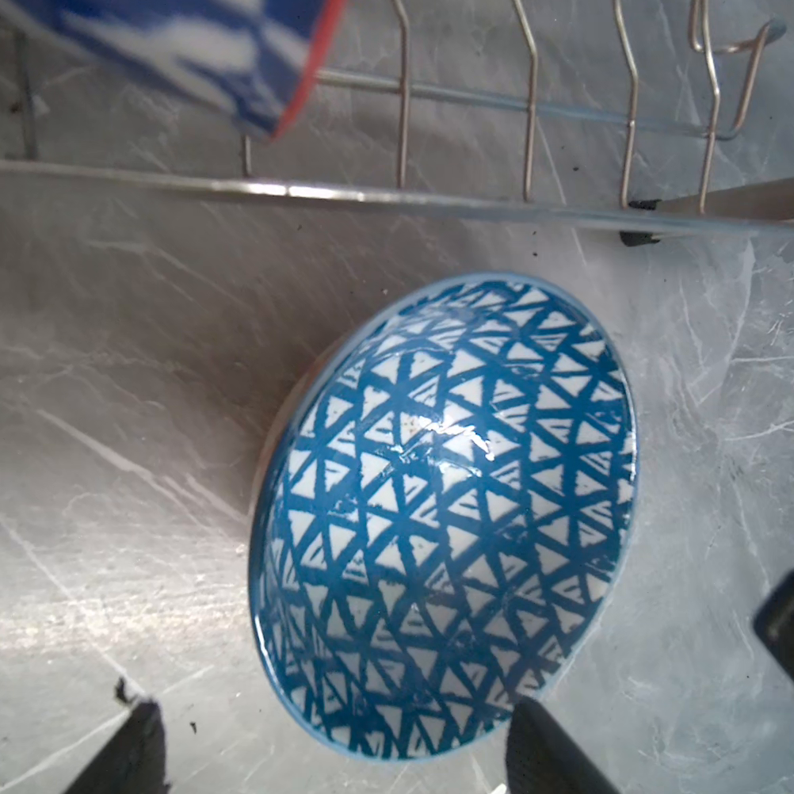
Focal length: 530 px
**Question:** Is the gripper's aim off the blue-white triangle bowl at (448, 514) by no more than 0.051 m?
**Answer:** Yes

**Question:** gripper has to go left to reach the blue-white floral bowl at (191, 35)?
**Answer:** Yes

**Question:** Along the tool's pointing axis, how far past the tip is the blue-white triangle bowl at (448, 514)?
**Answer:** Around 8.1 cm to go.

